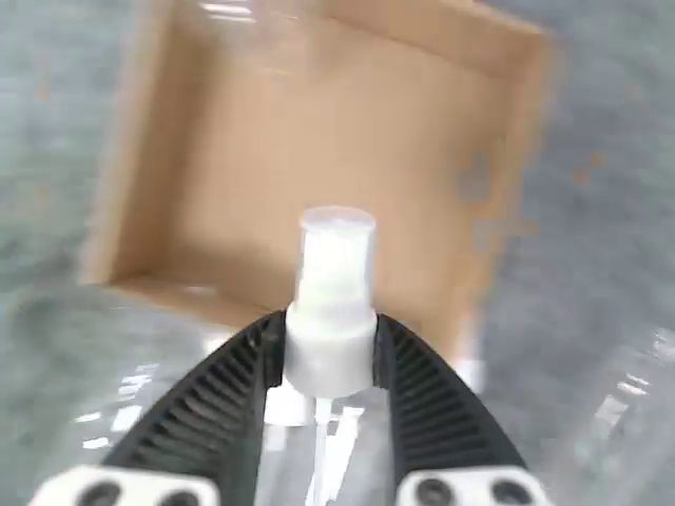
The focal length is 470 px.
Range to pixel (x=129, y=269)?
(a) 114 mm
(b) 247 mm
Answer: (b) 247 mm
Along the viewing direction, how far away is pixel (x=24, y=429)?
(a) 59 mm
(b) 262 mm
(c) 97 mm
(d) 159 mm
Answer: (b) 262 mm
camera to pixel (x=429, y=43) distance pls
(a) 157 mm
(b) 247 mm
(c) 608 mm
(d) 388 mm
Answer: (b) 247 mm
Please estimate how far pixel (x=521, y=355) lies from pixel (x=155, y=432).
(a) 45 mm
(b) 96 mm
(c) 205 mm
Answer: (c) 205 mm
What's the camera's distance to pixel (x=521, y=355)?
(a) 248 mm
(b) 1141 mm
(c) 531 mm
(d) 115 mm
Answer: (a) 248 mm
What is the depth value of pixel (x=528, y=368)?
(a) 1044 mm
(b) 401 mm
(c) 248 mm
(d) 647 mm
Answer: (c) 248 mm
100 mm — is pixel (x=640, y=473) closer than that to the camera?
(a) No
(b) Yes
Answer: (a) No
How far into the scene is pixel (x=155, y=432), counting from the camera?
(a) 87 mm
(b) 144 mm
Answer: (a) 87 mm
